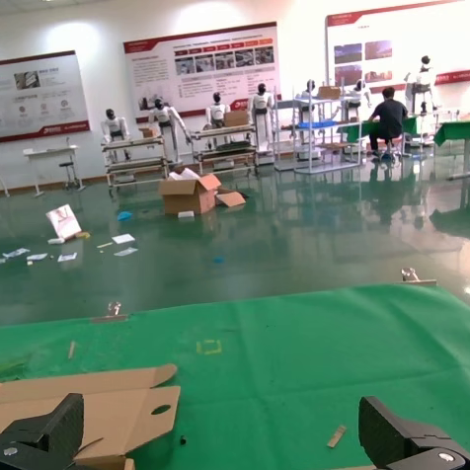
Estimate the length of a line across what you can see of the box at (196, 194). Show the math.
Physical size ≈ 58.2 cm
Opposite edges: (163, 199), (215, 192)
Size in the image = √((215 - 163)² + (199 - 192)²) = 52 px
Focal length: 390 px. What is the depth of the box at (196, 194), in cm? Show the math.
Distance = focal length · physical size / size in the image = 390 · 58.2 / 52 = 436.5 cm
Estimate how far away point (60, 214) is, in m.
3.866
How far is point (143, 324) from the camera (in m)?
0.719
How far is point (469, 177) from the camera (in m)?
4.390
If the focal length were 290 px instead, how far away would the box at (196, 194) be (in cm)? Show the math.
Distance = focal length · physical size / size in the image = 290 · 58.2 / 52 = 324.6 cm
